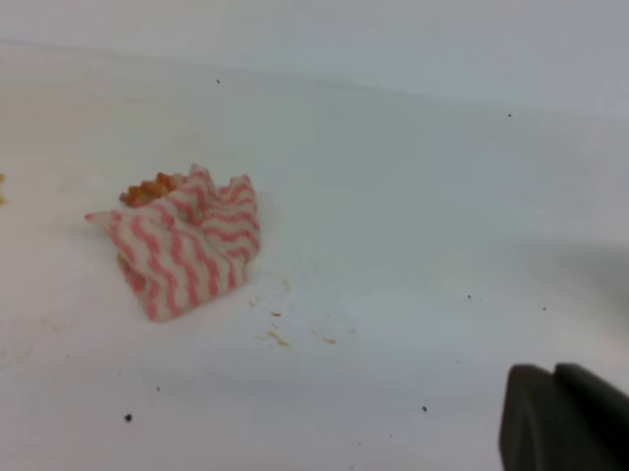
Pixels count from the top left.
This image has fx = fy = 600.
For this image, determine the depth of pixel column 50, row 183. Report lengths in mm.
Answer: Its depth is about 391 mm.
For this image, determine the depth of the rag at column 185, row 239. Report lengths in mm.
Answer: Its depth is about 335 mm.
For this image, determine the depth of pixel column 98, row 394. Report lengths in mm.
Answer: Its depth is about 284 mm.
